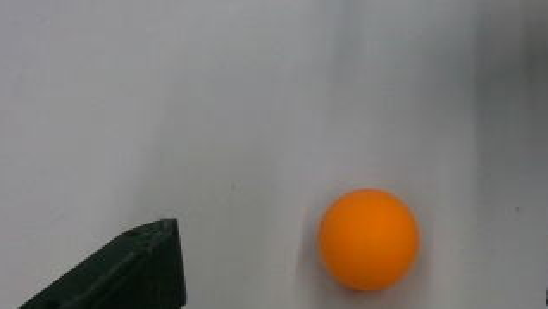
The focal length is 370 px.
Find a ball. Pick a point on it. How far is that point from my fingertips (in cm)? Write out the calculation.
Where the fingertips would meet: at (366, 228), depth ≈ 11.2 cm
Ball: at (367, 239), depth ≈ 13.1 cm
Forward = object depth − fingertip depth = 13.1 − 11.2 = 1.9 cm
Right of the fingertips ≈ 0.2 cm
Down from the fingertips ≈ 0.5 cm
Straight-line distance = √(forward² + right² + down²) = √(1.9² + 0.2² + 0.5²) = 2.0 cm
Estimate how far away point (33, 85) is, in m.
0.212
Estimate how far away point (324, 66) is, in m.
0.206
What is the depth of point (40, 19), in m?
0.230
